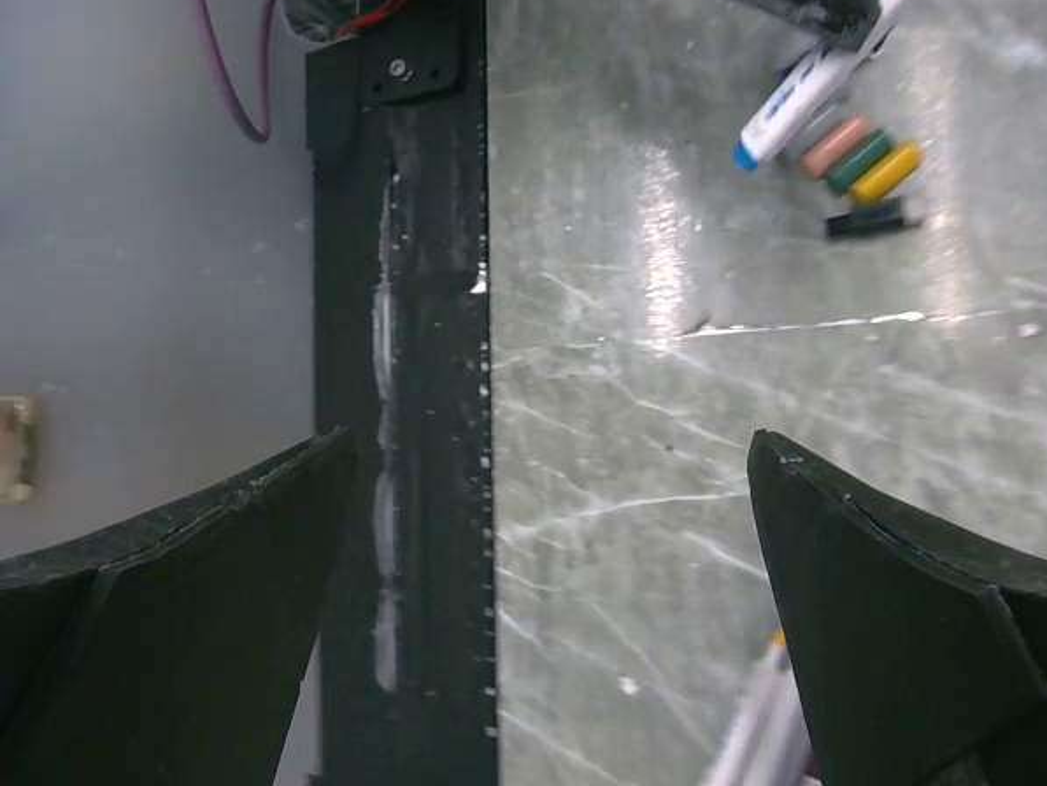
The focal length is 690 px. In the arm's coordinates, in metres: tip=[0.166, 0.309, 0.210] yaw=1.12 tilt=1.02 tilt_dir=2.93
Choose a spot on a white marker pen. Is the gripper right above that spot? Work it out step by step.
White marker pen: pixel (825, 71)
Going straight down, the gripper lands at: (717, 439)
Gap right in the picture ≈ 0.058 m
Gap up in the picture ≈ 0.105 m
Picture right, in the arm's axes = (cos(yaw), sin(yaw)) = (cos(1.12), sin(1.12)) = (0.436, 0.900)
Picture up, in the arm's axes = (-sin(yaw), cos(yaw)) = (-0.900, 0.436)
Move = gap right × picture right + gap up × picture up = 0.058 × (0.436, 0.900) + 0.105 × (-0.900, 0.436) = (-0.069, 0.098) m
Goal = tip + move = (0.166, 0.309) + (-0.069, 0.098) = (0.097, 0.407) m
Length of the move = √((-0.069)² + 0.098²) = 0.120 m
Lined up (within 0.02 m)? 0.120 ≥ 0.02, so no
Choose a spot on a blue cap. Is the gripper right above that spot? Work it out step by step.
Blue cap: pixel (742, 158)
Going straight down, the gripper lands at: (717, 439)
Gap right in the picture ≈ 0.033 m
Gap up in the picture ≈ 0.088 m
Picture right, in the arm's axes = (cos(yaw), sin(yaw)) = (cos(1.12), sin(1.12)) = (0.436, 0.900)
Picture up, in the arm's axes = (-sin(yaw), cos(yaw)) = (-0.900, 0.436)
Move = gap right × picture right + gap up × picture up = 0.033 × (0.436, 0.900) + 0.088 × (-0.900, 0.436) = (-0.065, 0.068) m
Goal = tip + move = (0.166, 0.309) + (-0.065, 0.068) = (0.101, 0.377) m
Length of the move = √((-0.065)² + 0.068²) = 0.094 m
Lined up (within 0.02 m)? 0.094 ≥ 0.02, so no
